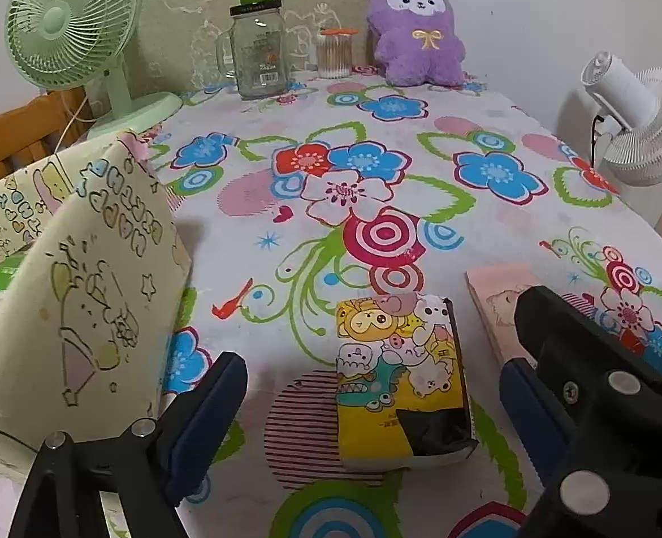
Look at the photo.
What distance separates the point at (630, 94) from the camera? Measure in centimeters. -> 39.1cm.
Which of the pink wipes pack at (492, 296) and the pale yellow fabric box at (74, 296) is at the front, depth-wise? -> The pale yellow fabric box.
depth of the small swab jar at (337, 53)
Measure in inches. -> 17.9in.
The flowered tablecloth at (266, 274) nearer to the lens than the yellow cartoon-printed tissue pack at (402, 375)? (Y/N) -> N.
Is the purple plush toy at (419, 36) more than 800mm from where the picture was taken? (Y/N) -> N.
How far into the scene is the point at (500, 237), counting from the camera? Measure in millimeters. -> 203mm.
